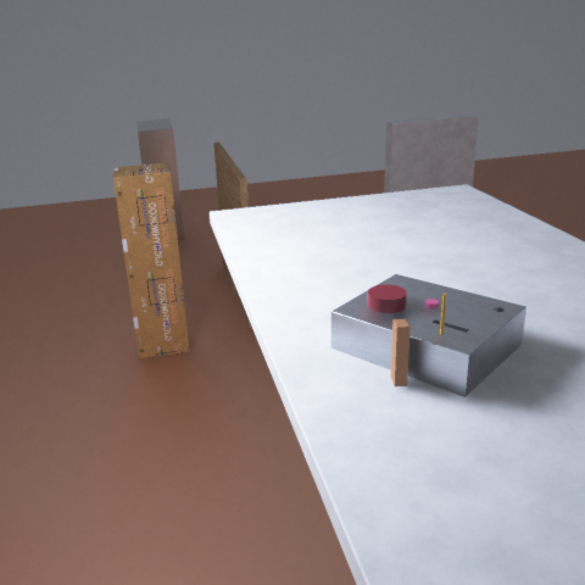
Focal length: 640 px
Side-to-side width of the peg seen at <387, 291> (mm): 50 millimetres
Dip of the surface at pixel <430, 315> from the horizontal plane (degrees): 2°
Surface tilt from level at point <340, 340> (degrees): 90°
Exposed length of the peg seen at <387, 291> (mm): 19 millimetres
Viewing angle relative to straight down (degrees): 66°
